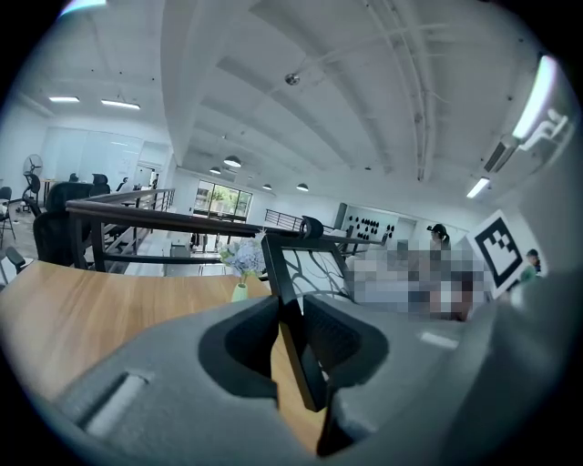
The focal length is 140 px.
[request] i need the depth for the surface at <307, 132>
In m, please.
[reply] I'd say 3.686 m.
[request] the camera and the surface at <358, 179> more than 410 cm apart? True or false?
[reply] True
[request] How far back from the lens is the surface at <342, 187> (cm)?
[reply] It's roughly 568.5 cm from the lens.
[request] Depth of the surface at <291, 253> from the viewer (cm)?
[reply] The surface at <291, 253> sits about 13.8 cm away.
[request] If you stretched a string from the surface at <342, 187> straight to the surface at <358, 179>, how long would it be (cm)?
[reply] ~74.9 cm
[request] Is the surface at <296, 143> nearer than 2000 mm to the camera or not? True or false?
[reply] False
